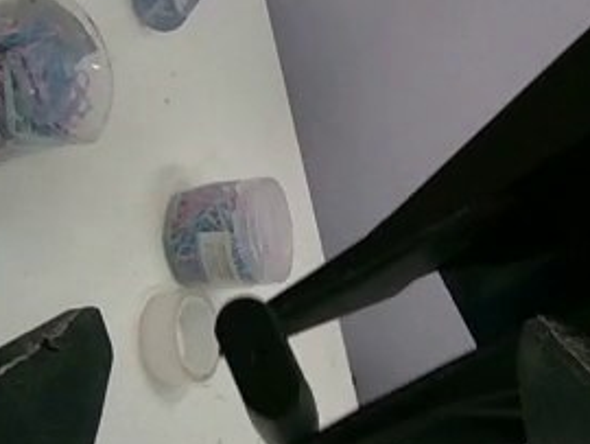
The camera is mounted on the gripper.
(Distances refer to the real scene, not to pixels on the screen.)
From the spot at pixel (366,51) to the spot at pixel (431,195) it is 534 millimetres.
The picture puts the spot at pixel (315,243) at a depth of 687 millimetres.
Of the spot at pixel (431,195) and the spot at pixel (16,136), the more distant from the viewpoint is the spot at pixel (16,136).
